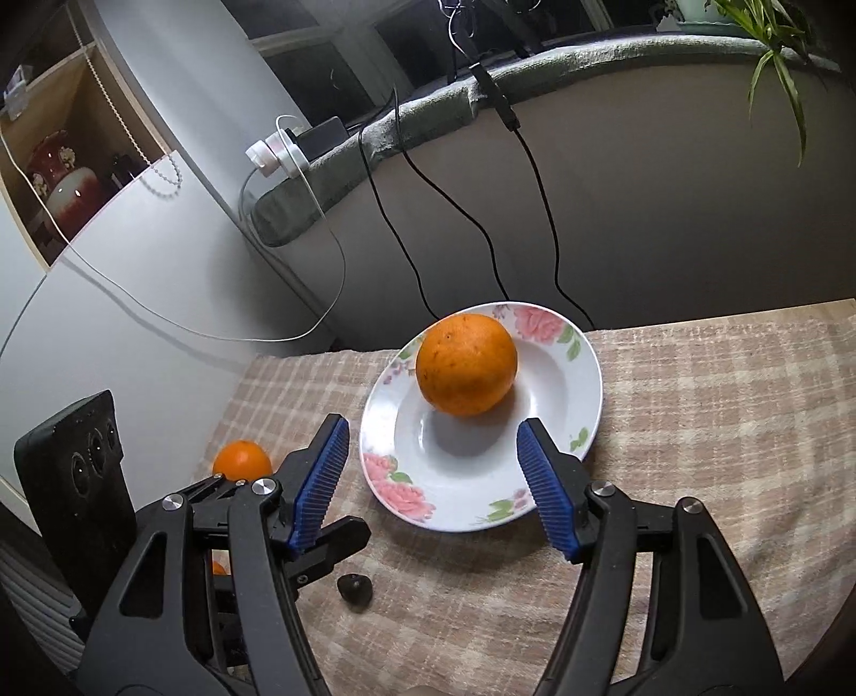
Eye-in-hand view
[request] how far away is the small dark fruit at (354, 588) from the orange at (468, 354)
[reply] ~17.7 centimeters.
[request] How far does the camera sit from the orange at (468, 354)?
[reply] ~20.1 centimeters.
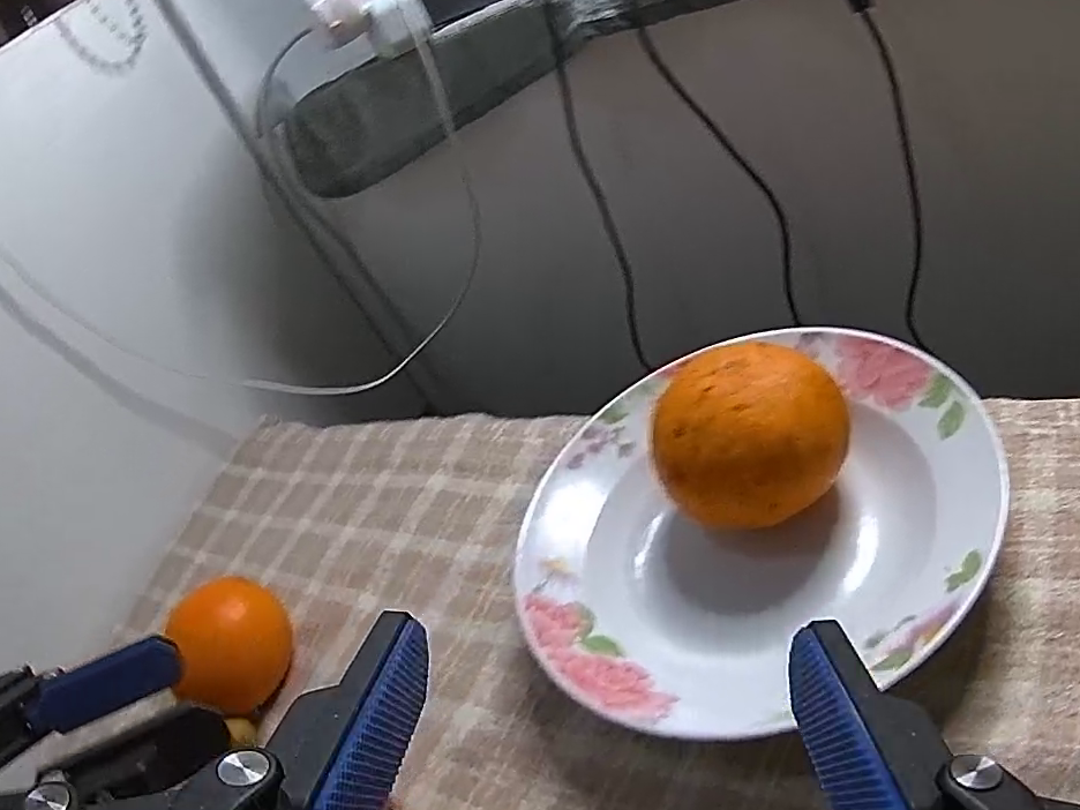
[request] how far away is the flowered white plate at (665, 623) from the orange at (748, 435)
[reply] ~7.5 centimeters.
[request] How far does the camera sit from the orange at (748, 435)?
[reply] ~22.2 centimeters.
